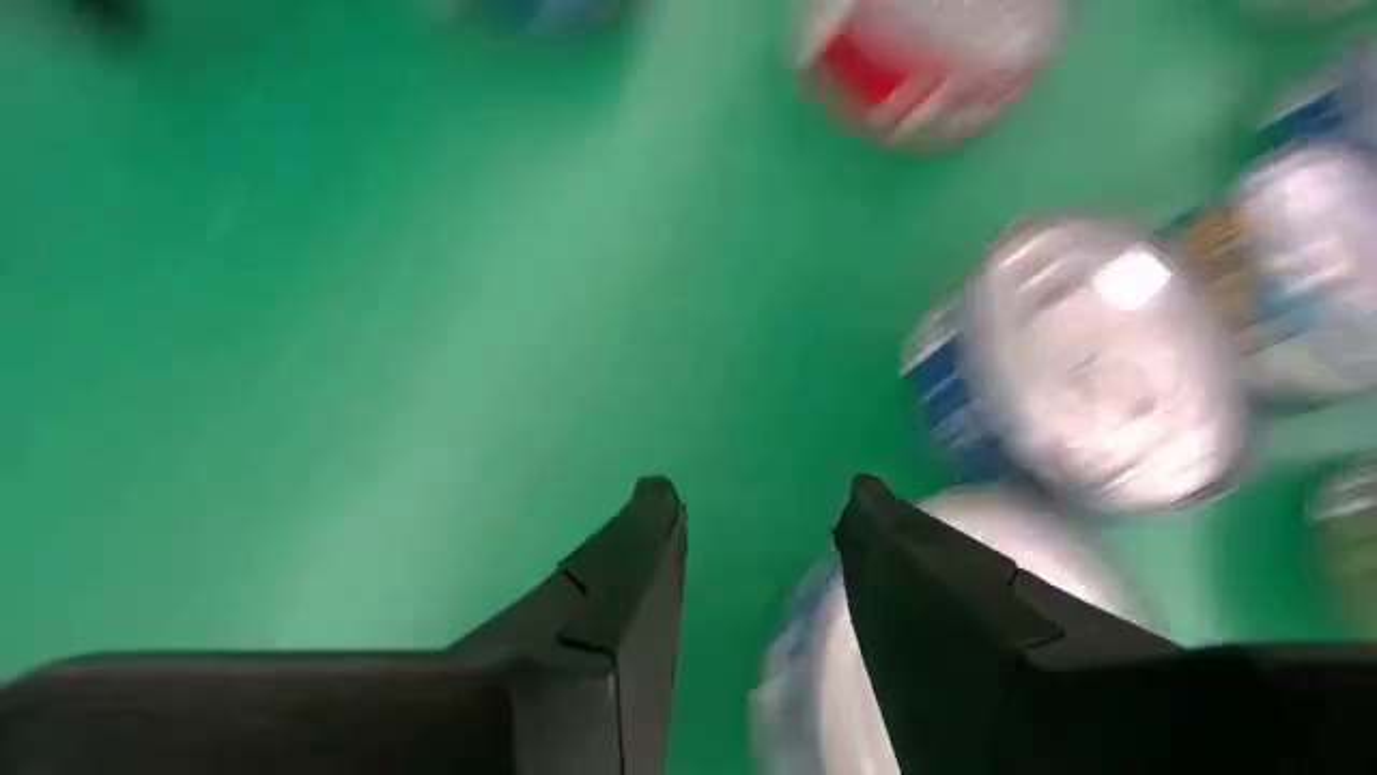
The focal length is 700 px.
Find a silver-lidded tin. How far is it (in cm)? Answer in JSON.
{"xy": [1111, 399], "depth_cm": 17.9}
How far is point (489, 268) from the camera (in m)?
0.183
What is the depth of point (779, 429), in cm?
18.7
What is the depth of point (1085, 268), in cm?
19.5
